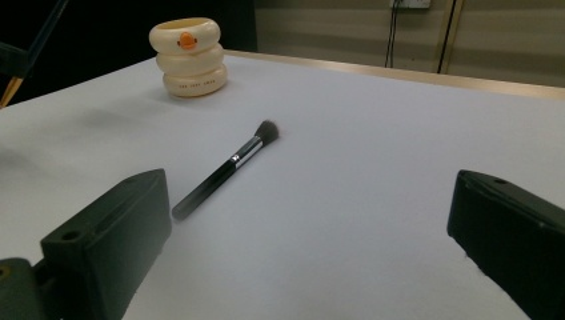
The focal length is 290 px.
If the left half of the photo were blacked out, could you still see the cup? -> no
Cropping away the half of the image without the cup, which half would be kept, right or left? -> left
